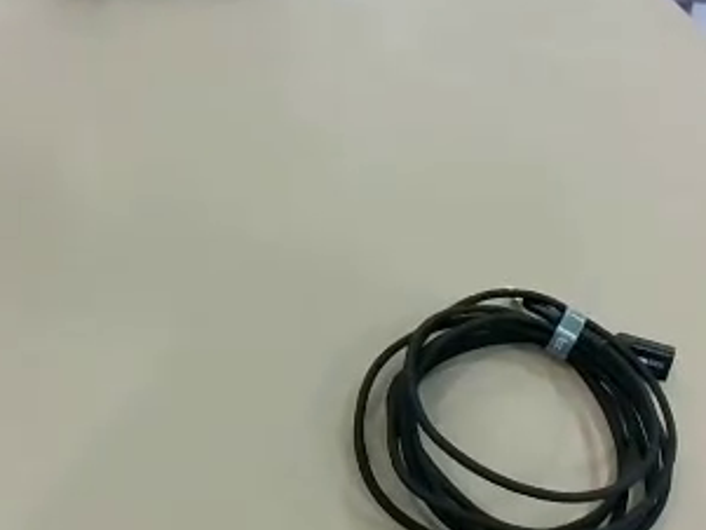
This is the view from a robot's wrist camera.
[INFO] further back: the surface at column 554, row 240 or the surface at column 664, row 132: surface at column 664, row 132
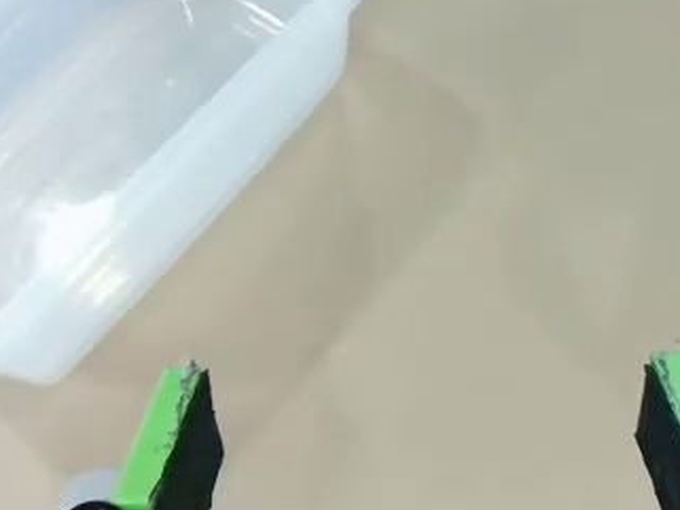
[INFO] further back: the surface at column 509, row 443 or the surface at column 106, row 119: surface at column 106, row 119
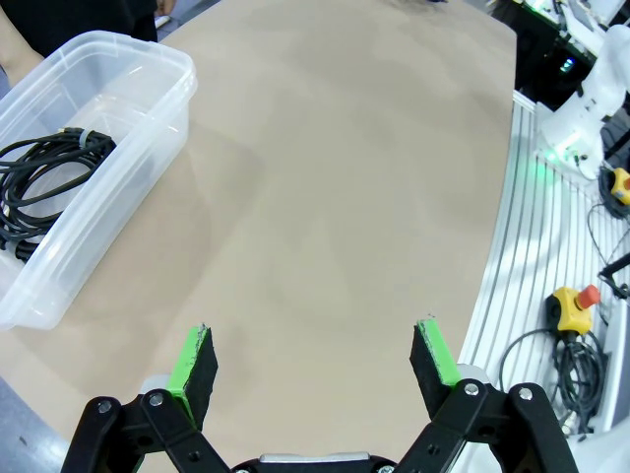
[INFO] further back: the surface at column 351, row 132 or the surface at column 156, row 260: surface at column 351, row 132
